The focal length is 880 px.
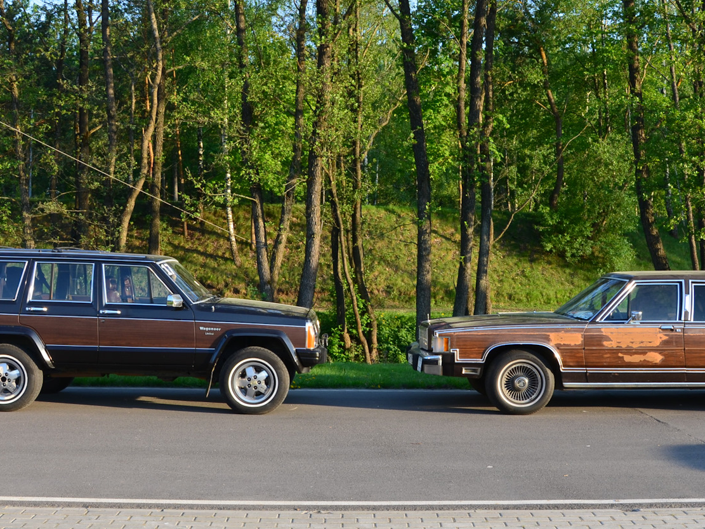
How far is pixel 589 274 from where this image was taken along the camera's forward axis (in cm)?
4240

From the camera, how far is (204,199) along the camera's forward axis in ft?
91.0

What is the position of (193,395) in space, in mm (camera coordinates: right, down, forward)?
(-2244, 1865, 12665)

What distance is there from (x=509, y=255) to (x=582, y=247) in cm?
402

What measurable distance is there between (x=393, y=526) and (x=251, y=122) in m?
19.5

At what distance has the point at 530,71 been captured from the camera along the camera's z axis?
121 ft

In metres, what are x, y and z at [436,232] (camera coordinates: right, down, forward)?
(4.28, -1.61, 44.21)

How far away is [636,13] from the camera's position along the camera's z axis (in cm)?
2183

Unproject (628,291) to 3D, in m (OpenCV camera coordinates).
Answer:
(3.67, 0.35, 11.47)

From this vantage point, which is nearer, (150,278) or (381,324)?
(150,278)

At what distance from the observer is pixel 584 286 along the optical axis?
42.1 metres

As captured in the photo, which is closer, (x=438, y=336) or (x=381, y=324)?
(x=438, y=336)

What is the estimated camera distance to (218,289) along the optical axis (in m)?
39.7

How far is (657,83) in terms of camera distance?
32750 mm

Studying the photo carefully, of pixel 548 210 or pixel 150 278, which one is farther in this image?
pixel 548 210

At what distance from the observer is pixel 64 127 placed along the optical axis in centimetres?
3539

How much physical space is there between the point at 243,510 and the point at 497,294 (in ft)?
113

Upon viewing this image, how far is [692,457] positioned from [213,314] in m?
5.99

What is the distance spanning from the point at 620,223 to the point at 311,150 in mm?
23436

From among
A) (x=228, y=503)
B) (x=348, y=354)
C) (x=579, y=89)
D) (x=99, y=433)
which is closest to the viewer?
(x=228, y=503)

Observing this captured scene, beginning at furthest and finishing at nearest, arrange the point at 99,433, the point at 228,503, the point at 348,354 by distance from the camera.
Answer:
the point at 348,354
the point at 99,433
the point at 228,503

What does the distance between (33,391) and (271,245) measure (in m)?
29.6

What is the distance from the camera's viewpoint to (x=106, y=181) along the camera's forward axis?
29.1m
